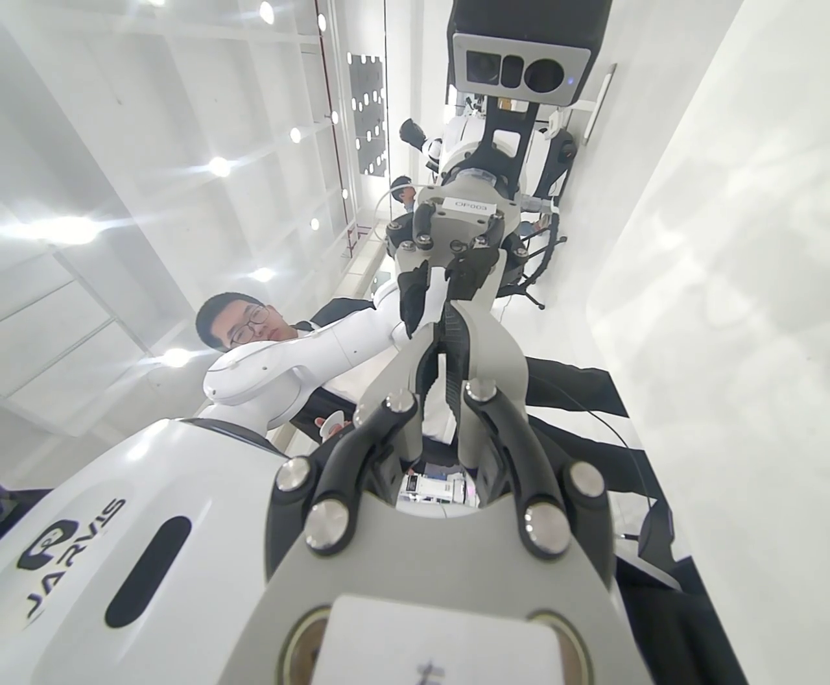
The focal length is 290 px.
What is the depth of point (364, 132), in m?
5.450
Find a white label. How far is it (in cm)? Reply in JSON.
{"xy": [376, 641], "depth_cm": 4.6}
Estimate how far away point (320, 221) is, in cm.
564.3
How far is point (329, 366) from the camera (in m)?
0.482
